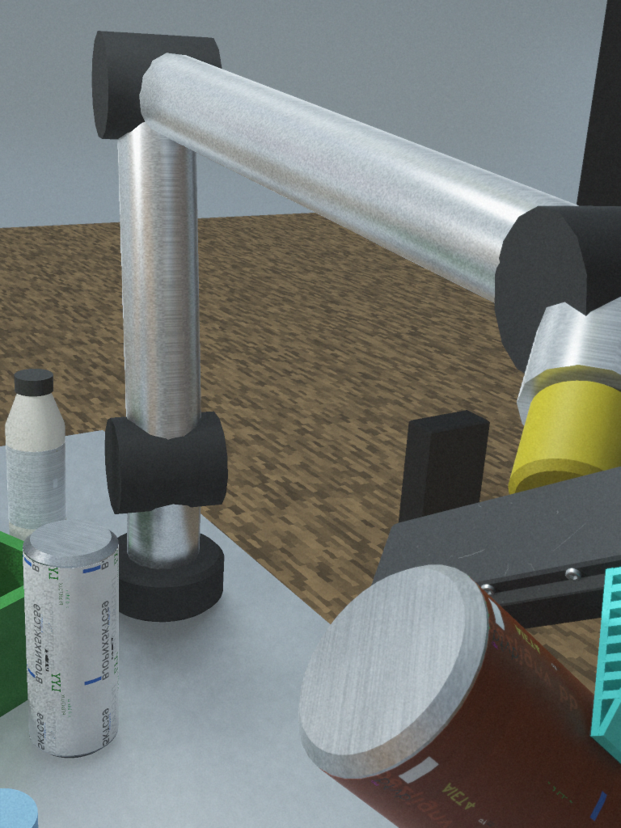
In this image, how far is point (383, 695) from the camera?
0.278 m

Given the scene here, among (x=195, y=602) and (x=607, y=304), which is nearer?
(x=607, y=304)

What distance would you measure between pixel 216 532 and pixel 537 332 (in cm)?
52.8

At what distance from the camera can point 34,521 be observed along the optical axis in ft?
2.810

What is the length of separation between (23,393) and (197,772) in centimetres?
34.6

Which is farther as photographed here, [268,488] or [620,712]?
[268,488]

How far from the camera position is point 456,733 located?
0.263 m

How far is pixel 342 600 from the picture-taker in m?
2.060

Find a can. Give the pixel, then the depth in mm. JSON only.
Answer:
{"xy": [72, 636], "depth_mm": 591}

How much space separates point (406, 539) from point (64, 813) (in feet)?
0.986

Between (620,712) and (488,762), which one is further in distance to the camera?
(620,712)

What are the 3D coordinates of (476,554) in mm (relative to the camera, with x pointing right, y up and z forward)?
(58, -49, 370)

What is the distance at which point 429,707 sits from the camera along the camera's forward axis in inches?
10.37

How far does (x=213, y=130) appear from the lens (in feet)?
2.041

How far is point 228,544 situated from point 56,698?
297 millimetres

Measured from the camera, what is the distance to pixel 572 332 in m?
0.396

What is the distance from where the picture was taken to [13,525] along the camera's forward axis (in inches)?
34.03

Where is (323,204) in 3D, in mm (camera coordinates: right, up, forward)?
(7, 110, 554)
